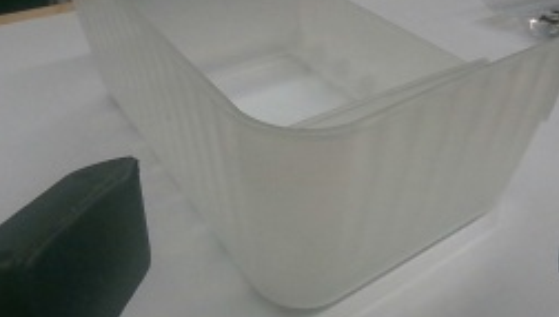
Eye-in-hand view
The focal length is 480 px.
point (322, 180) observed depth	13.2 cm
point (449, 242) distance from lens	20.7 cm
point (309, 114) depth from viewpoint	29.0 cm
closer one (point (418, 249), point (32, 127))	point (418, 249)
point (471, 251) camera distance	20.2 cm
